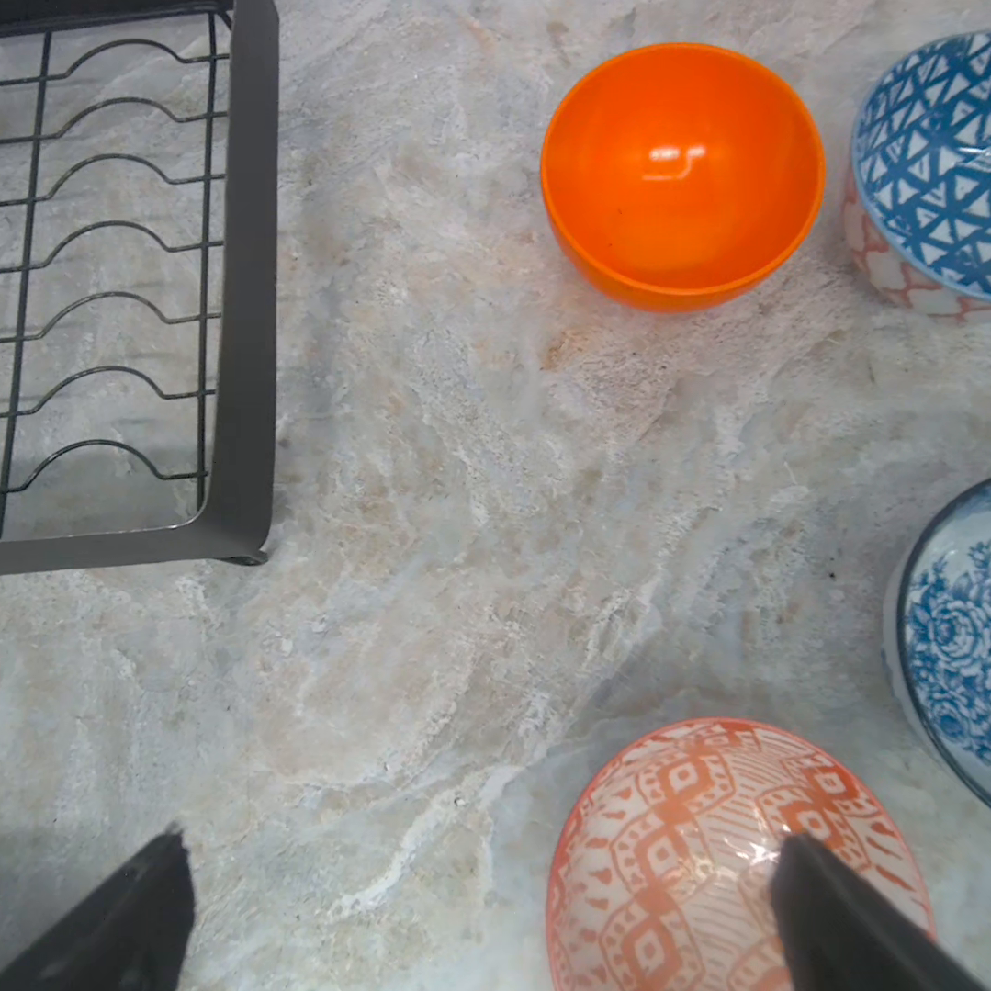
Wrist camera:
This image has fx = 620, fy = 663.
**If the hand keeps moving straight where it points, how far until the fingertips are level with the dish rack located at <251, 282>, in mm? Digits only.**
210

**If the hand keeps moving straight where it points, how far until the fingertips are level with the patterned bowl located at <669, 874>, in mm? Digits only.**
91

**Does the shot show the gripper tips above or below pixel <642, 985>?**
above

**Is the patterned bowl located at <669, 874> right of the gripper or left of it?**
right

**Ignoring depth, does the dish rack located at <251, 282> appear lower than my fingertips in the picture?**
no

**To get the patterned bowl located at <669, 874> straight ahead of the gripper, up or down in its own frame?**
down

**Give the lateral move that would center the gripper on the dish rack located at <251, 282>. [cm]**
left by 9.2

